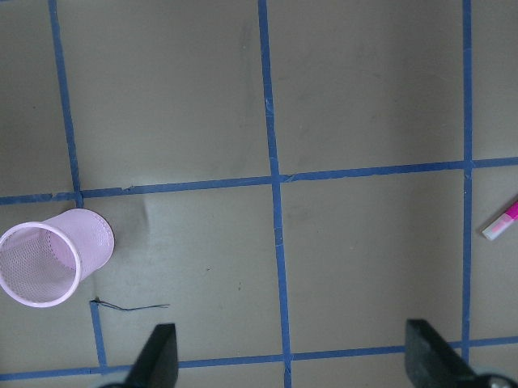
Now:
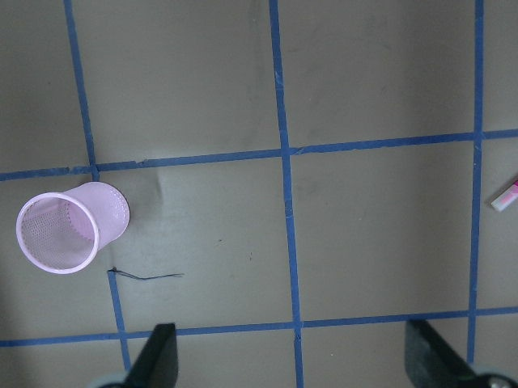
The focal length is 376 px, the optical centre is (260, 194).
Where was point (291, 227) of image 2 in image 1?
[281, 256]
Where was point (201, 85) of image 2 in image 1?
[190, 111]
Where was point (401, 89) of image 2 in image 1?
[391, 117]
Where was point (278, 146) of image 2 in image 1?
[268, 173]
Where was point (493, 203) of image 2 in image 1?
[484, 231]
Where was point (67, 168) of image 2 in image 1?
[50, 194]
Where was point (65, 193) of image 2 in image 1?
[46, 222]
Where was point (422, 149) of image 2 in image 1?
[412, 177]
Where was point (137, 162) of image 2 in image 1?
[123, 189]
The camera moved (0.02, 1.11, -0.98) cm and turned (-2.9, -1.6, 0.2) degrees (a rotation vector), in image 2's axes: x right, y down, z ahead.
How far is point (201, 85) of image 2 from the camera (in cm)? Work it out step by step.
In image 1: (190, 111)
Lens distortion: small
With the camera's turn undone = (190, 111) rotated by (2.9, 1.6, -0.2) degrees = (200, 91)
Shift in y = 91 - 85 = 6 px, too small to triangulate
Estimated depth: about 46.1 cm
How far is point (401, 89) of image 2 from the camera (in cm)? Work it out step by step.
In image 1: (391, 117)
Lens distortion: small
With the camera's turn undone = (391, 117) rotated by (2.9, 1.6, -0.2) degrees = (404, 96)
Shift in y = 96 - 89 = 7 px, too small to triangulate
Estimated depth: about 45.5 cm
